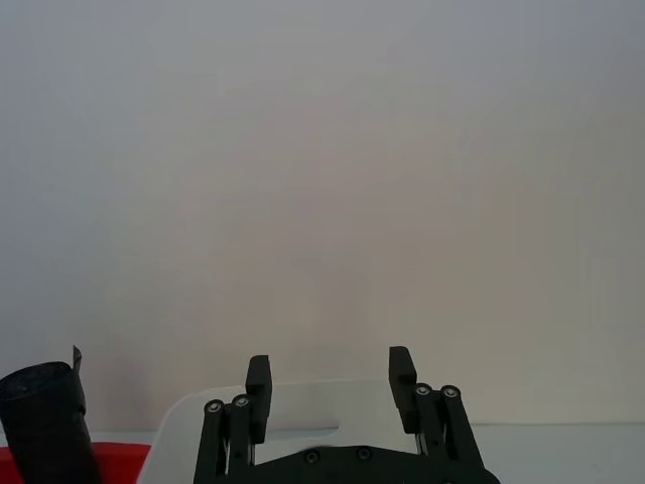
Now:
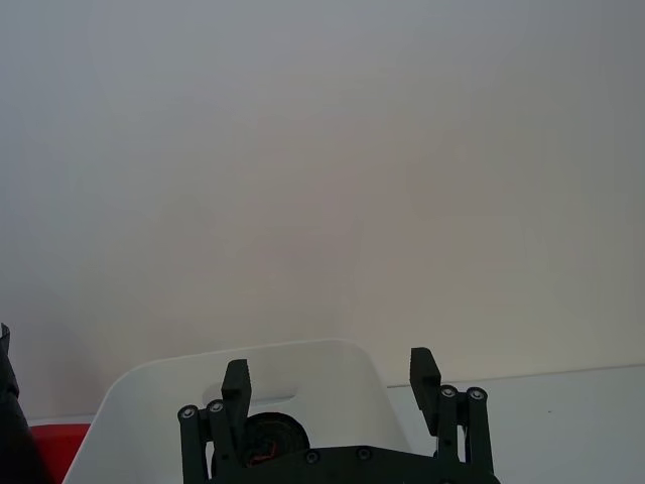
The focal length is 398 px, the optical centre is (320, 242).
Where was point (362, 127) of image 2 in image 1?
[411, 172]
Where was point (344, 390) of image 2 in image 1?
[385, 426]
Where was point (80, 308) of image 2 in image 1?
[137, 330]
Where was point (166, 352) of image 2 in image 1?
[213, 376]
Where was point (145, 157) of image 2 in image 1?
[207, 195]
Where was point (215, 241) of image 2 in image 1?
[265, 274]
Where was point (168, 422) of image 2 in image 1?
hidden
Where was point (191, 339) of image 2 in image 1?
[237, 365]
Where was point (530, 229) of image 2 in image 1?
[576, 273]
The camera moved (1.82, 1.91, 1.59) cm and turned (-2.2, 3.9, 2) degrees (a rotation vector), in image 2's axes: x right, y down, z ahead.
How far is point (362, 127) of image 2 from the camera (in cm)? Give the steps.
Same point in image 1: (411, 172)
Lens distortion: small
With the camera's turn undone = (411, 172) rotated by (2.2, -3.9, -2) degrees = (381, 154)
Disparity in y = 154 - 127 = 27 px
Pixels from centre = 154 - 242 = -88 px
Depth = (focal length * move down - pixels from centre * move ahead) / disparity = (398 * 1.91 - (-88) * 1.59) / 27 = (760.18 - (-139.92)) / 27 = 900.1 / 27 = 33.3 cm
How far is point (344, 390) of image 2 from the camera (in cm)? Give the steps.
Same point in image 1: (385, 426)
Lens distortion: small
With the camera's turn undone = (385, 426) rotated by (2.2, -3.9, -2) degrees = (363, 404)
Disparity in x = 363 - 344 = 19 px
Pixels from centre = 363 - 320 = 43 px
Depth = (focal length * move right - pixels from centre * move ahead) / disparity = (398 * 1.82 - 43 * 1.59) / 19 = (724.36 - 68.37) / 19 = 655.99 / 19 = 34.5 cm
